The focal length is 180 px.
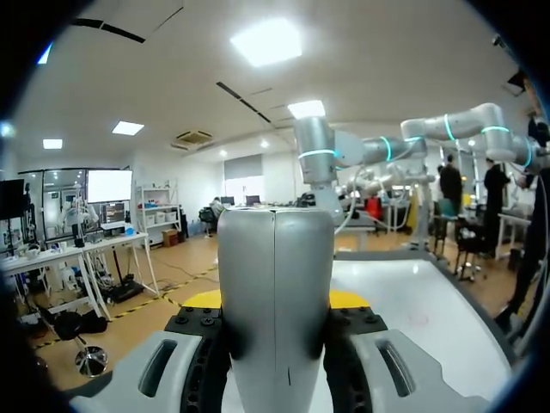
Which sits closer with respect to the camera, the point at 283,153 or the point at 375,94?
the point at 375,94

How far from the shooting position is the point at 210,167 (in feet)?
18.233

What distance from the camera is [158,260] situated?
280.3 cm

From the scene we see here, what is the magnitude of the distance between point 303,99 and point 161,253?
403.9 cm

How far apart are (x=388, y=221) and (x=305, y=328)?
495.1 cm

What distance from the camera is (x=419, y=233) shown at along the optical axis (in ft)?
5.664

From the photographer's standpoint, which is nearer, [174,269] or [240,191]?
[174,269]

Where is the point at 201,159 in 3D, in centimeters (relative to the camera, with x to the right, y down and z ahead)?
(-247.3, -169.6, 526.1)

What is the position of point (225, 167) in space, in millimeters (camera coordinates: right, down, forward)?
(-1708, -1450, 5510)

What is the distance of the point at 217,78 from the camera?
1802 mm

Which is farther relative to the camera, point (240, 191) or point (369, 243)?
point (240, 191)

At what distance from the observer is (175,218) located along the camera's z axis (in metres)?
4.396

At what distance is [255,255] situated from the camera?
6.7 cm

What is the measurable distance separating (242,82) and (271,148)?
305.0 cm

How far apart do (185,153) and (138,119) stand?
2.484m

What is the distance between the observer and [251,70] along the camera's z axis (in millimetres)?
1755

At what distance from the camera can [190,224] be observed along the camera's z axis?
498.3 centimetres

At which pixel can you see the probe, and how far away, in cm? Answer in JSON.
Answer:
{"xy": [275, 293], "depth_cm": 6.6}
